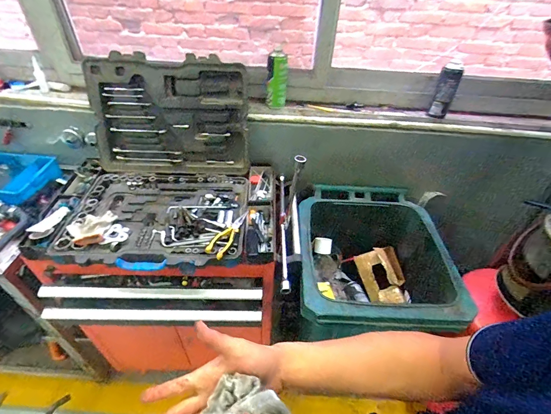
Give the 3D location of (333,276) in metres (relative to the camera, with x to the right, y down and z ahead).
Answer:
(0.231, 0.275, 1.196)

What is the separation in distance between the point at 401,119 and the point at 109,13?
1715 mm

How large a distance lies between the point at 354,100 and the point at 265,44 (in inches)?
38.57

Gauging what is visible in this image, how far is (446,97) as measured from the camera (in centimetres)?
106.7

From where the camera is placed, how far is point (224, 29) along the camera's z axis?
1.713m

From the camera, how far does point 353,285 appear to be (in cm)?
115.0

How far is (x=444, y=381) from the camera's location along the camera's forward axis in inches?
15.84

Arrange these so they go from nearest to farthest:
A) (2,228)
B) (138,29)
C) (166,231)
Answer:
(166,231) → (2,228) → (138,29)

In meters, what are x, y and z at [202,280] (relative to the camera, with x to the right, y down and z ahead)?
(-0.208, 0.211, 0.859)

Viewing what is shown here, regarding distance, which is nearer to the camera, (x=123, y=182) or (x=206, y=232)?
(x=206, y=232)

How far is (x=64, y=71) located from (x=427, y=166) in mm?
1374

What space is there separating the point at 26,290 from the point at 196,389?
0.791 meters

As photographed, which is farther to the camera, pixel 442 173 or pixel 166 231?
pixel 442 173

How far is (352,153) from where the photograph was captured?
1144 millimetres

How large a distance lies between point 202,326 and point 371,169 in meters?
1.034

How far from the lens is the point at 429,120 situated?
3.467ft

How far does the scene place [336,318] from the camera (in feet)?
2.587

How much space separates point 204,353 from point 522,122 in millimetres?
1468

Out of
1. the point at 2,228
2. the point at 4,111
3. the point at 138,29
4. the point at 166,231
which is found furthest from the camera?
the point at 138,29

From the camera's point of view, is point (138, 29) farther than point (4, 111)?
Yes

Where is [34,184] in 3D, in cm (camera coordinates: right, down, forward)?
(-84.2, -7.9, 105.1)

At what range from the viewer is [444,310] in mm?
814

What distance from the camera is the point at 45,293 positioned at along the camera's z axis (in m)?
0.826
